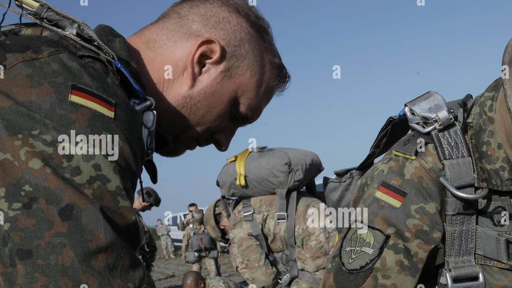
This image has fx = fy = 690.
depth of pixel <375, 282> (inches):
40.6
the harness buckle at <428, 113> depth (inches):
43.3
depth to pixel <359, 261> (inches):
41.0
spatial distance pixel <375, 282> to the harness buckle at <428, 113> (inches):
11.3
camera-to-pixel <142, 56> distance (inches):
36.6
camera range to pixel <147, 55> (inches):
36.6
